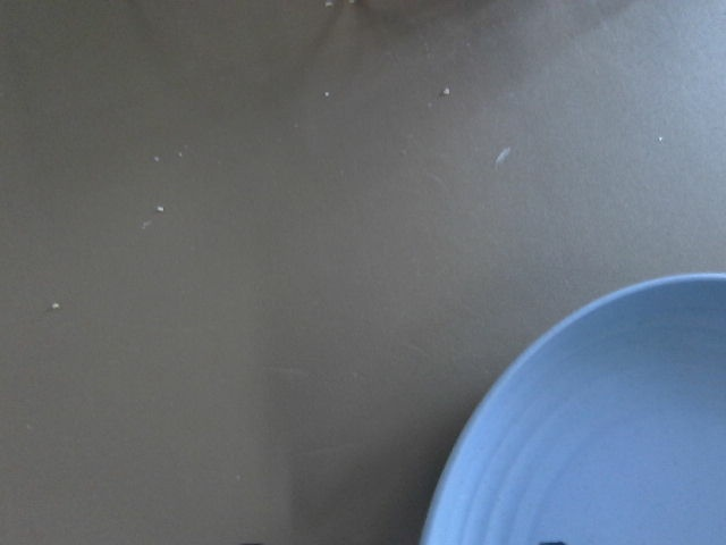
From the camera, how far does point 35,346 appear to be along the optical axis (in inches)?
6.64

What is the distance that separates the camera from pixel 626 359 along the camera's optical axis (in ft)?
0.623

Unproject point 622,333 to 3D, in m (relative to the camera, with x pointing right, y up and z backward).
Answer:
(0.091, -0.020, -0.185)

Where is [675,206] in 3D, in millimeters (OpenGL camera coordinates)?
(130, 29, -219)

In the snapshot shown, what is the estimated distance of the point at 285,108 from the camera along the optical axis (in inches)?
7.87

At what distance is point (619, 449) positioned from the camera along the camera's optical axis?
18.8 centimetres

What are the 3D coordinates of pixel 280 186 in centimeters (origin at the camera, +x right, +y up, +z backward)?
(-3.0, 3.3, -19.3)

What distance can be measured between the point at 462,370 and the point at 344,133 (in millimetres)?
99

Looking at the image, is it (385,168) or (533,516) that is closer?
(533,516)

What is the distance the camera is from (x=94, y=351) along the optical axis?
0.562 ft

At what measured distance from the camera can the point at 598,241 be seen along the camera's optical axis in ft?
0.688

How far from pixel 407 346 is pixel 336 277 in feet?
0.117

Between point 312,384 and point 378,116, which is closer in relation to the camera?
point 312,384

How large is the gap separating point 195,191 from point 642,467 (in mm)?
187

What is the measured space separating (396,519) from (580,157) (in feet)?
0.514

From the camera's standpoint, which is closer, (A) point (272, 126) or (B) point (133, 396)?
(B) point (133, 396)

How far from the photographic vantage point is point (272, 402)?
0.177m

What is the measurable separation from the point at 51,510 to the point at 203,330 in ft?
0.227

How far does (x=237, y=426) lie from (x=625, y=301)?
0.135m

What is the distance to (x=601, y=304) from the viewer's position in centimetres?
17.2

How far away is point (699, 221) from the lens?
0.720ft
